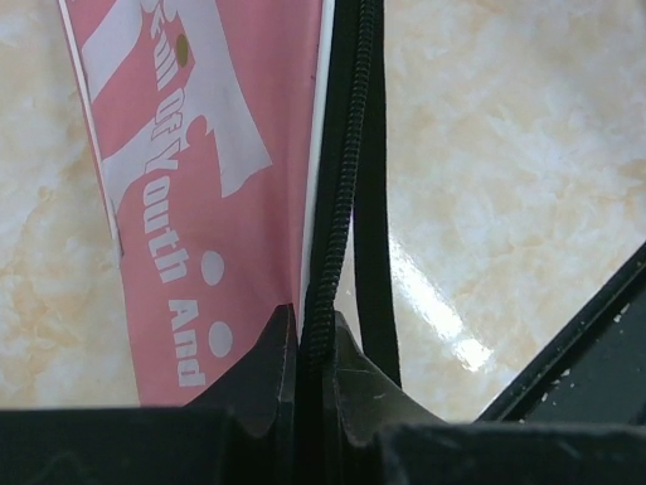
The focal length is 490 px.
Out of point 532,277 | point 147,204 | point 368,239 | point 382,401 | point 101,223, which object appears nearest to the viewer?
point 382,401

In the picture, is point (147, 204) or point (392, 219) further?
point (392, 219)

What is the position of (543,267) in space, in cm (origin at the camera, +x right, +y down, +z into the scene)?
(14.7, 1.7, 33.2)

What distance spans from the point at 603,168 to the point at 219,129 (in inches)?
11.51

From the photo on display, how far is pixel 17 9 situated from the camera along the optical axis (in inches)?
10.97

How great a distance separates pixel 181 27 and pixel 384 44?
0.522 feet

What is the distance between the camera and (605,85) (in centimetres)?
36.4

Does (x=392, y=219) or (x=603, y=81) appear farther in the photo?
(x=603, y=81)

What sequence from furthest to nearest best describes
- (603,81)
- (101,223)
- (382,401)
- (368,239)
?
(603,81) → (368,239) → (101,223) → (382,401)

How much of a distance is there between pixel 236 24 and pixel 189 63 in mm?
38

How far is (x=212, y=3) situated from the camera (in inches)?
7.50

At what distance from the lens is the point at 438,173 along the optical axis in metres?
0.324

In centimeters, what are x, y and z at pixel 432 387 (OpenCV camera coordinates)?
(6.8, 9.0, 30.3)

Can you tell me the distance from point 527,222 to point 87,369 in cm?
28.7

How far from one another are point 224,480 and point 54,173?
28.4cm

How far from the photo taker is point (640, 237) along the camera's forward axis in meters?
0.353

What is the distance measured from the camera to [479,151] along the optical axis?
1.093 feet

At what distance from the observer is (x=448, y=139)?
329mm

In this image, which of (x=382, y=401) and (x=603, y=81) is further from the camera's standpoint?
(x=603, y=81)

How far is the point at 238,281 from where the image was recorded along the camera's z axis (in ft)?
0.553

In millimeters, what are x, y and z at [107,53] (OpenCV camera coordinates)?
(-113, -99, 256)

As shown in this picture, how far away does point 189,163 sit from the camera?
19.7 centimetres

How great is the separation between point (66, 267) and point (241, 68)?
165 millimetres
